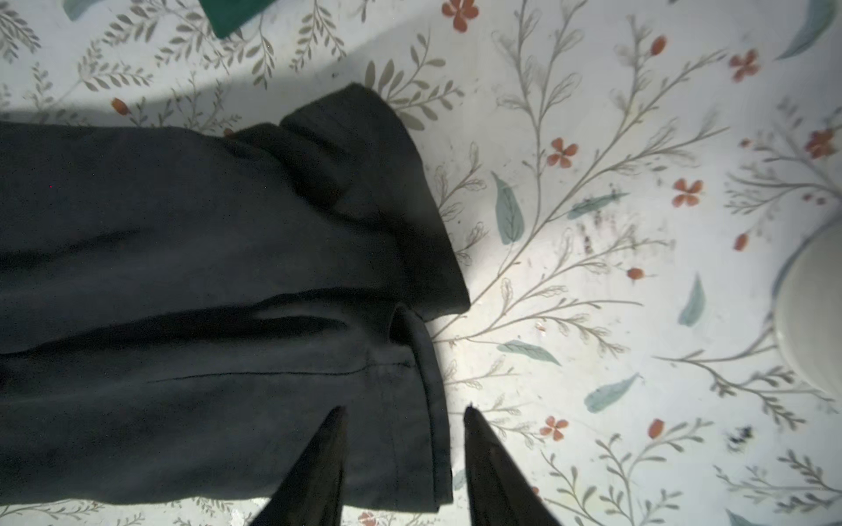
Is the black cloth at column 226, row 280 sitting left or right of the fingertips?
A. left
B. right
A
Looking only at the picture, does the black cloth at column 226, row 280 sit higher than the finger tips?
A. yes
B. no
A
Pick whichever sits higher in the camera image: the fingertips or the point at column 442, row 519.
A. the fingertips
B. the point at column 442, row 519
A
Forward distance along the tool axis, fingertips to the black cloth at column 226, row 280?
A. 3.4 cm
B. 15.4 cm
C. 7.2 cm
C
